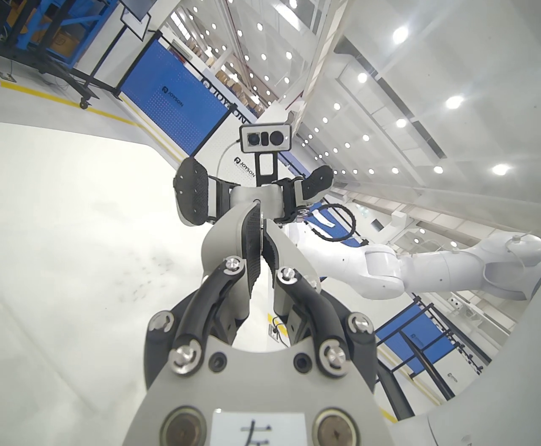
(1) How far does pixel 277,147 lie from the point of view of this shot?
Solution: About 0.26 metres
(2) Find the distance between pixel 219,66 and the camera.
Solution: About 5.87 metres
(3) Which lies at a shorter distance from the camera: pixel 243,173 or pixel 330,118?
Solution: Pixel 243,173
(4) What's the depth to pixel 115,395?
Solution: About 0.18 metres
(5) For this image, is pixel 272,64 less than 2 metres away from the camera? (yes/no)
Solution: No
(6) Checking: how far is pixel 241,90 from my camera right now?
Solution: About 6.36 metres
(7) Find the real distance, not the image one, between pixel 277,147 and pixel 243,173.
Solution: About 3.00 metres
